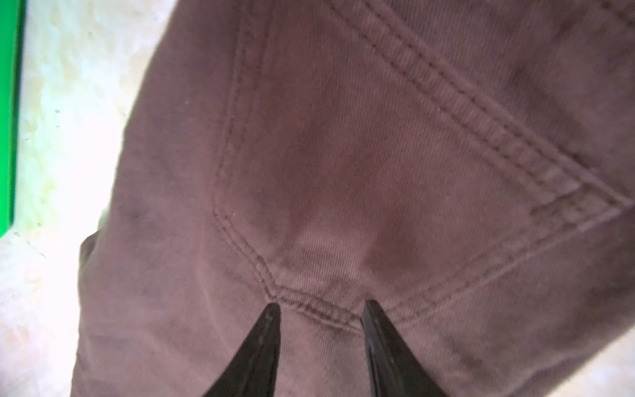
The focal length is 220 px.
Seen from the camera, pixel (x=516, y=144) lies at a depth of 0.079 meters.
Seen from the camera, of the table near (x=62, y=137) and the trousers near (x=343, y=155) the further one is the table.
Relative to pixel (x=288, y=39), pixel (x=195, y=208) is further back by 0.037 meters.
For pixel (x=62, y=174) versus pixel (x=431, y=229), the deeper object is pixel (x=62, y=174).
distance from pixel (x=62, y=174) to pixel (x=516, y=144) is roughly 0.299 meters
